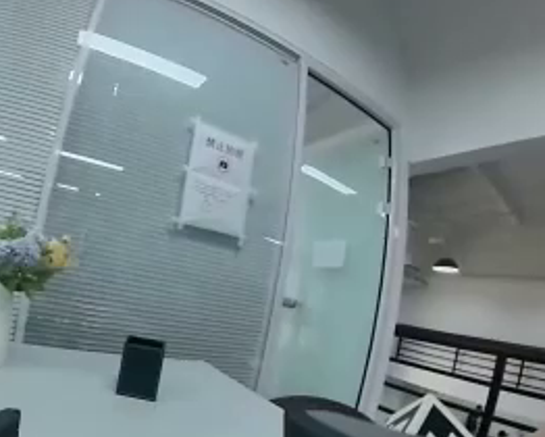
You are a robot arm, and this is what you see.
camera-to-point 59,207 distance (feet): 3
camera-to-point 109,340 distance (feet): 3
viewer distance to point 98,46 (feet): 4
